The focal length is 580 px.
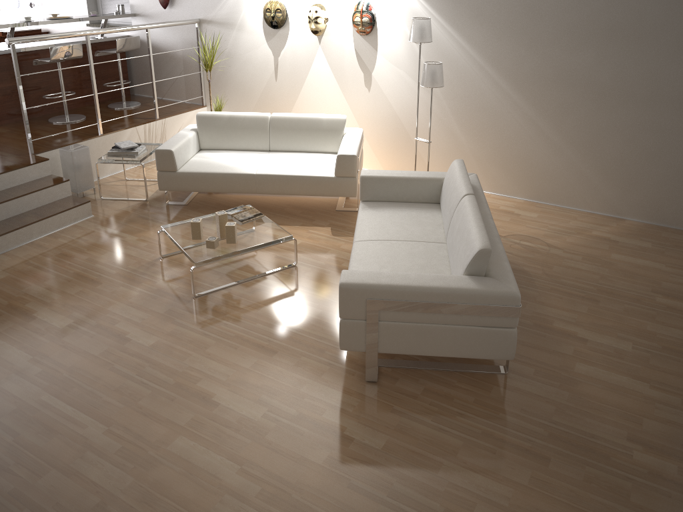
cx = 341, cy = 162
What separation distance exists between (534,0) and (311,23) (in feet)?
7.25

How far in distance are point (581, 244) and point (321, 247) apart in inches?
80.6

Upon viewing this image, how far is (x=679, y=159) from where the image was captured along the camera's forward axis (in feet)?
15.5

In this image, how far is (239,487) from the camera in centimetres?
246

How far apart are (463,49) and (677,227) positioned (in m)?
2.37

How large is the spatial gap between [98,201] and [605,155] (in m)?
4.59

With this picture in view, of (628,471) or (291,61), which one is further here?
(291,61)

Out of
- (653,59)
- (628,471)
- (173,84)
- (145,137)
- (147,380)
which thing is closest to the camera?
(628,471)

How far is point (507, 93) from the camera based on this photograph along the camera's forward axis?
528 cm

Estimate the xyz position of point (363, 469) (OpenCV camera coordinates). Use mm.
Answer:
(94, 1336, 2546)

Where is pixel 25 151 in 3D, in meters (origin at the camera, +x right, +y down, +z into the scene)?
(-2.95, -0.11, 5.46)

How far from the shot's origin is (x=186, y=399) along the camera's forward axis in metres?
2.96

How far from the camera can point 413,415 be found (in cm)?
285

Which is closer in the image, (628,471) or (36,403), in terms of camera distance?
(628,471)

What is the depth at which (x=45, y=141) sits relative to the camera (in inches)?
227

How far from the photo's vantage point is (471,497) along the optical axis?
7.91 ft

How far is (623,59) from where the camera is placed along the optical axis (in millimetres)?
4728

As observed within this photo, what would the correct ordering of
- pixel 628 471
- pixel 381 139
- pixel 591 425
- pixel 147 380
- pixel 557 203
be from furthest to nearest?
pixel 381 139
pixel 557 203
pixel 147 380
pixel 591 425
pixel 628 471

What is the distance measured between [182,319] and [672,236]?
3853 mm

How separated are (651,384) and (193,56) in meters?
5.85

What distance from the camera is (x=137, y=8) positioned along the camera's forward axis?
7.38 metres

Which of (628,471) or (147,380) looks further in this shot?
(147,380)

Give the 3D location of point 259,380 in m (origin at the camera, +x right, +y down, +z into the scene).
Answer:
(-0.43, 1.15, 3.09)
